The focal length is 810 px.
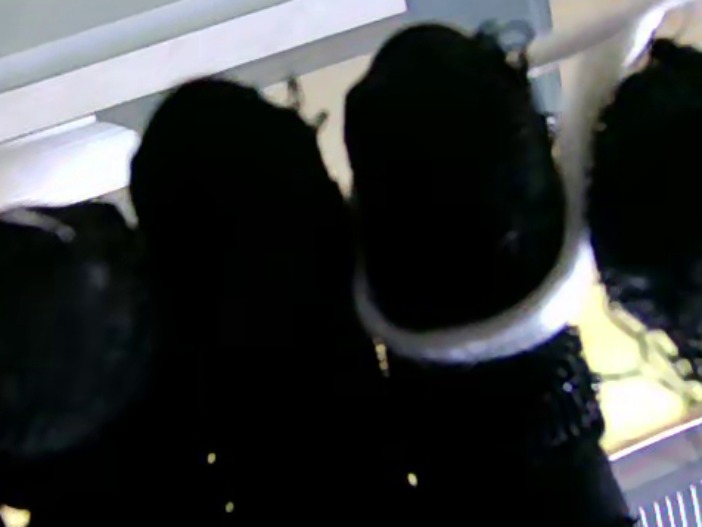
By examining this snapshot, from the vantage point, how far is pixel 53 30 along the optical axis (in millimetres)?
420

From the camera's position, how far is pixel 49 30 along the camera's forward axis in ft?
1.377

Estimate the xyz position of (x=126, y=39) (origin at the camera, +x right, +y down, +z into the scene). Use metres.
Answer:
(-0.125, -0.124, 0.433)

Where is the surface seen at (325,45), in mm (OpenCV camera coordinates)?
(-16, -125, 458)

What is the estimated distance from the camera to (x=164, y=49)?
43.9cm

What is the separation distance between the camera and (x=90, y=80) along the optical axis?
43.3 centimetres

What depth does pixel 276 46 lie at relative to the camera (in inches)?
17.81

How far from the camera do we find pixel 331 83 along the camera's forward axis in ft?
1.521

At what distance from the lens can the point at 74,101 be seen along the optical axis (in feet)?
1.422

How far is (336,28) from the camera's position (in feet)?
1.497

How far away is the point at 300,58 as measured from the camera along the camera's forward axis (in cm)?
45.7
